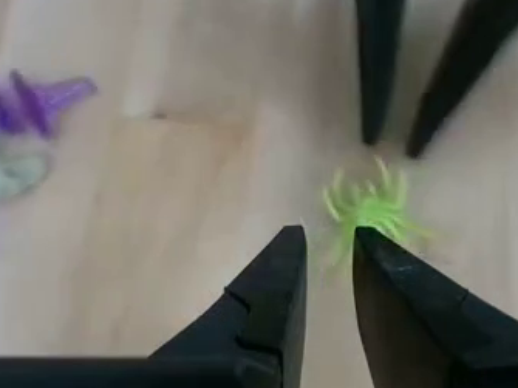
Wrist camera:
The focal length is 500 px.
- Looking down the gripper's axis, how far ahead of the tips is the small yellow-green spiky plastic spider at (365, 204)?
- About 3.9cm.
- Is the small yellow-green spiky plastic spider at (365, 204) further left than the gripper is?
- No.
